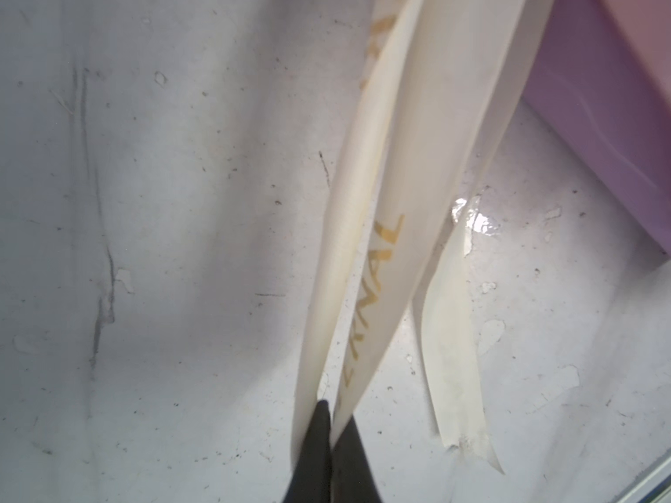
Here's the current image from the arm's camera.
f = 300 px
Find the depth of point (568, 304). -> roughly 5.4 inches
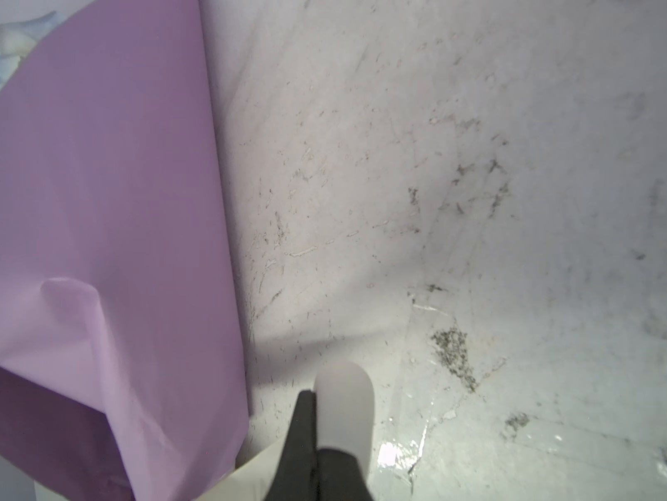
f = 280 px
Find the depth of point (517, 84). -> roughly 4.7 inches
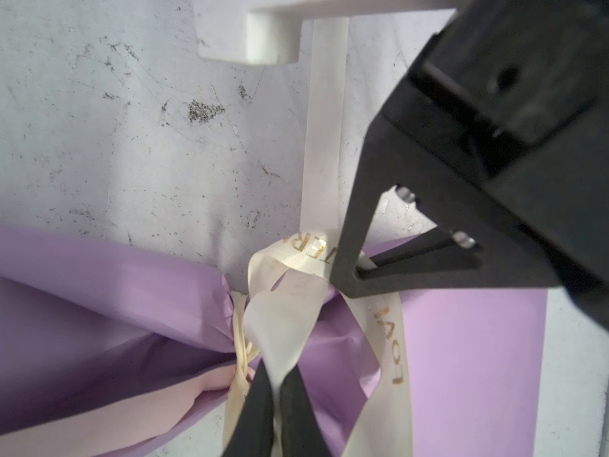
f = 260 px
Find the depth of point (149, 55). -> roughly 7.1 inches
